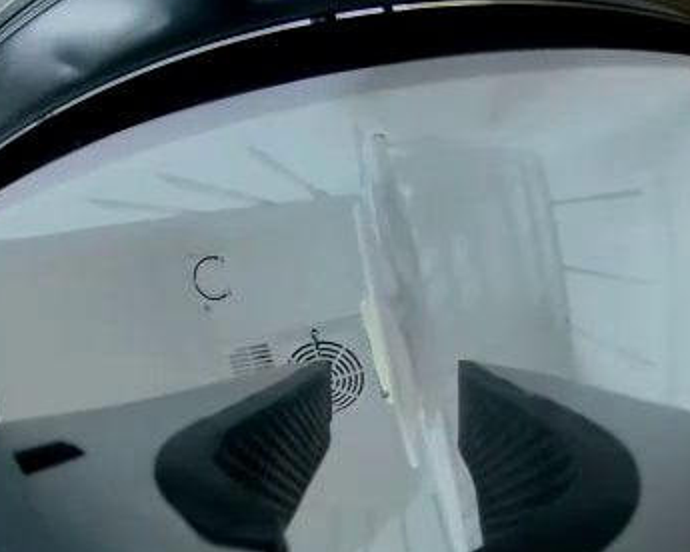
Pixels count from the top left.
the point at (183, 235) vs the point at (215, 25) depth delta = 0.234 m
distance the point at (463, 53) to the point at (507, 237) = 0.215 m
the point at (557, 361) camera depth = 0.266 m
the point at (355, 335) camera depth = 0.303 m
